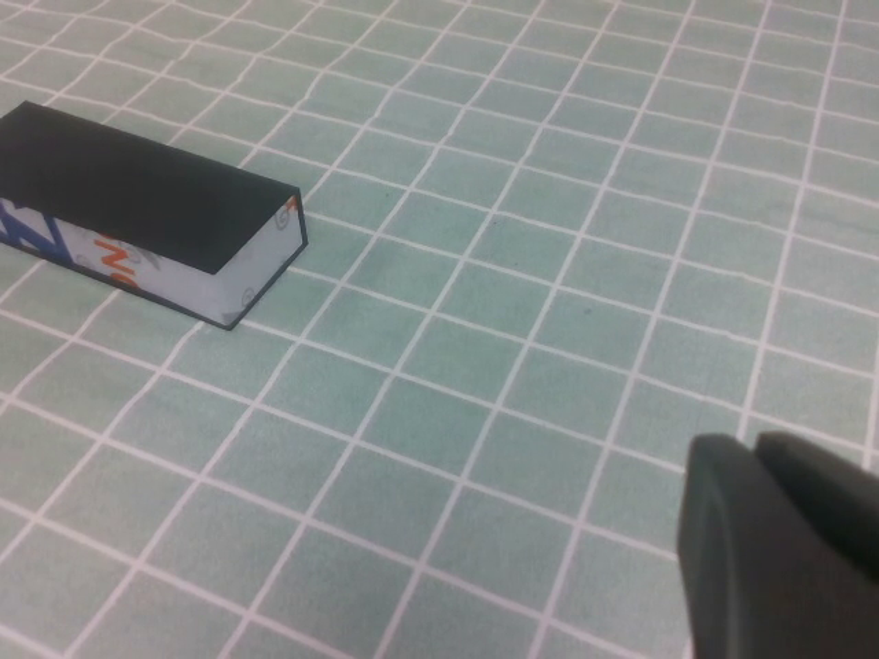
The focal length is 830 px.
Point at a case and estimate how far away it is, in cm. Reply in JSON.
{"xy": [138, 192], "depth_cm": 40.8}
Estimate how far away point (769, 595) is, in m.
0.071
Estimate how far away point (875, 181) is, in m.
0.481
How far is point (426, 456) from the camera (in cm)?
35.8
